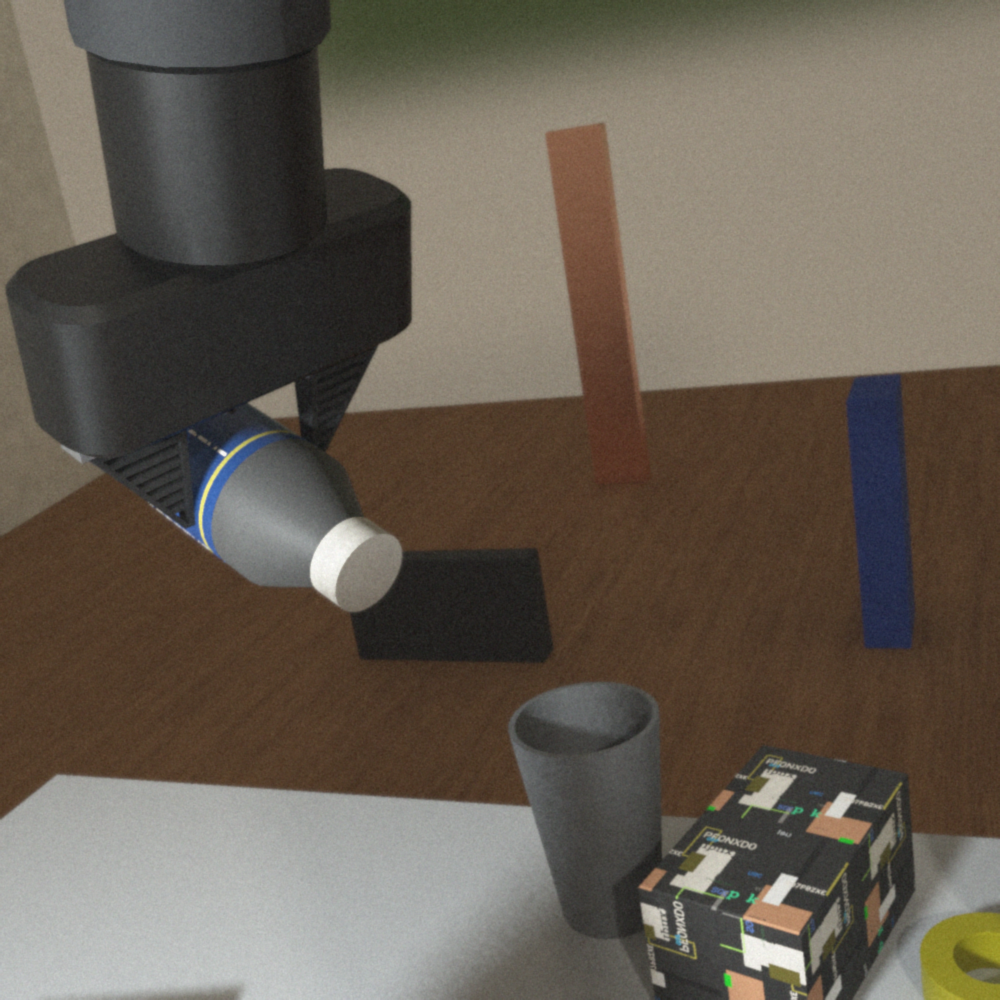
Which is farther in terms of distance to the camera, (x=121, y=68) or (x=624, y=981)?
(x=624, y=981)

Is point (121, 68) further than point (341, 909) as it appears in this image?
No

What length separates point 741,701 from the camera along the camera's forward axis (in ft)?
7.802

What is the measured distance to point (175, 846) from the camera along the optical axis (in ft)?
2.360

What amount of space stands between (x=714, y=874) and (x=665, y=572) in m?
2.602

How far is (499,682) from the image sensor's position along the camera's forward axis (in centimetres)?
263.5

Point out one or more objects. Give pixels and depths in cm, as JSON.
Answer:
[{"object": "bottle", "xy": [285, 511], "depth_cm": 40.0}, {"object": "cup", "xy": [594, 798], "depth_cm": 54.2}]

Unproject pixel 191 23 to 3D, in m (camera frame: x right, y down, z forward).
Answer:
(-0.079, -0.123, 0.305)

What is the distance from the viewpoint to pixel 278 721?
8.626ft

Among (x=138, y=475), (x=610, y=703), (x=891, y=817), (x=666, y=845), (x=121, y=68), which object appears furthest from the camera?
(x=666, y=845)

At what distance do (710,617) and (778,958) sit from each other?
2340 millimetres

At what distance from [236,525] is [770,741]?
196.1 centimetres

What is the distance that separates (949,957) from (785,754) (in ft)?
0.387

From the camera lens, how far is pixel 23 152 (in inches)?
191.04

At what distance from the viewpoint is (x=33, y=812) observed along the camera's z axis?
78.8 centimetres

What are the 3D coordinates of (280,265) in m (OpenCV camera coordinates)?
(-0.068, -0.073, 0.369)

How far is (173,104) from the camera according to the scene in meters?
0.320

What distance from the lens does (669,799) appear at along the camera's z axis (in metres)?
2.090
